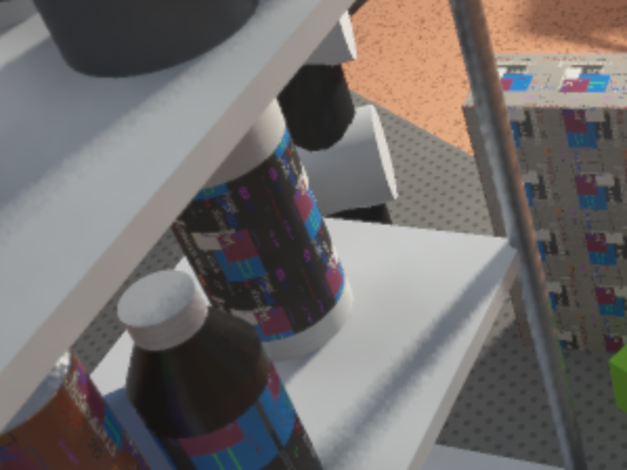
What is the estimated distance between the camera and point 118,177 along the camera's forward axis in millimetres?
347

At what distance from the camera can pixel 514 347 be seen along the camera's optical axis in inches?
32.56

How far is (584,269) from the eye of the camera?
74.5cm

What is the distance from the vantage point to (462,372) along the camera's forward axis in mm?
535

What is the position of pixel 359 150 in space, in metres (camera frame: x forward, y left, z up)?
(0.781, -0.033, 0.059)

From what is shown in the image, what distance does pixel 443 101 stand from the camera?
7.459 feet

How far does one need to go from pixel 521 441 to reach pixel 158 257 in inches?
16.47

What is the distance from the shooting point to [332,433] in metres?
0.524

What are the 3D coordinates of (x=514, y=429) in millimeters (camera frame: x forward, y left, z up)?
(769, -141, -137)

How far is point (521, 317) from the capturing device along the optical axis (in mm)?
804

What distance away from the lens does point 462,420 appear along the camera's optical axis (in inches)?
31.09
